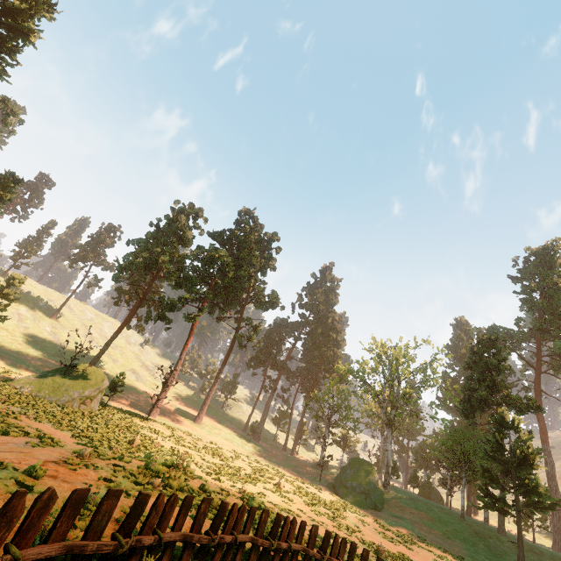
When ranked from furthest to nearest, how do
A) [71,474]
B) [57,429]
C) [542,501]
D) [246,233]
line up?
1. [246,233]
2. [542,501]
3. [57,429]
4. [71,474]

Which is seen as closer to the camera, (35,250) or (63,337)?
(63,337)

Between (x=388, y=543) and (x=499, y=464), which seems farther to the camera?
(x=499, y=464)

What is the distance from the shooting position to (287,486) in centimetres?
2639

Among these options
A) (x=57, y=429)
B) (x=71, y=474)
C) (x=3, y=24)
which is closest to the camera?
(x=71, y=474)

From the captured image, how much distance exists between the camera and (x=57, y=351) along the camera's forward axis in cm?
4722

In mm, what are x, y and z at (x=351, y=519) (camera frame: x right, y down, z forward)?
(6272, 20970, 24625)

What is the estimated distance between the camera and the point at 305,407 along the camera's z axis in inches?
2032

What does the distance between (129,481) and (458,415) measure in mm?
73594

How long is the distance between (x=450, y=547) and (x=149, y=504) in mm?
35446

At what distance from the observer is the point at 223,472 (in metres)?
22.0

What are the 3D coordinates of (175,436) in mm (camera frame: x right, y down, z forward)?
(-10754, 15973, 28797)

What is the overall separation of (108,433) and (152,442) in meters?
3.90

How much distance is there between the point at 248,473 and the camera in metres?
24.6

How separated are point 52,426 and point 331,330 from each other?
5099 centimetres

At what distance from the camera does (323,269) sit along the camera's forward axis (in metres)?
71.4

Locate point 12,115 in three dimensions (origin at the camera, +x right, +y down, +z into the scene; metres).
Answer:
(-32.40, -19.99, 33.94)

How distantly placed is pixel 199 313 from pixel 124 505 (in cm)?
3409

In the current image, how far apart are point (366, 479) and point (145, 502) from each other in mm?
40665

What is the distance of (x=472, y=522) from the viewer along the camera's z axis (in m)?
33.8

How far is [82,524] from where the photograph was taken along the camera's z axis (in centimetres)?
503

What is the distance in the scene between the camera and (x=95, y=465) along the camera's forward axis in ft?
27.6

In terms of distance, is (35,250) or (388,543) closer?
(388,543)
